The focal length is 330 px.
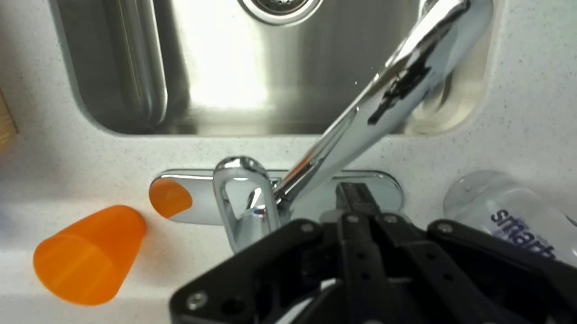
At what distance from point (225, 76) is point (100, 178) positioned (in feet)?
0.661

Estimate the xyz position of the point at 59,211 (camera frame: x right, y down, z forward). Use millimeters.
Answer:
(-256, 54, 369)

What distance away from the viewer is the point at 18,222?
0.379 m

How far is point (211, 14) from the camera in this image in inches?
16.62

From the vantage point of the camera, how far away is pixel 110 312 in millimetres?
423

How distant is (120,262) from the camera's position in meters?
0.306

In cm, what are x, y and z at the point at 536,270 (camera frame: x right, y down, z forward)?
(7.2, 3.2, 9.7)

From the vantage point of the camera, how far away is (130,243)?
32.7 centimetres

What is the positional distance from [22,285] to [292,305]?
0.463 m

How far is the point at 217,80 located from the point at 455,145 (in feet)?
1.005

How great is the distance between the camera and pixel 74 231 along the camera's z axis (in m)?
0.293

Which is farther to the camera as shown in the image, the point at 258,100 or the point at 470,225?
the point at 258,100

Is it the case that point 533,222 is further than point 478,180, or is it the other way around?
point 478,180

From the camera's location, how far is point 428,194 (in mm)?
335

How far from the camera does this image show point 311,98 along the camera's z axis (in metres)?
0.455

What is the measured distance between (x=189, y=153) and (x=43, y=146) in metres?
0.153

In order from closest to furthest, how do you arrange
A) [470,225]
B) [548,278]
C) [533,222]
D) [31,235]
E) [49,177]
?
[548,278] → [533,222] → [470,225] → [49,177] → [31,235]
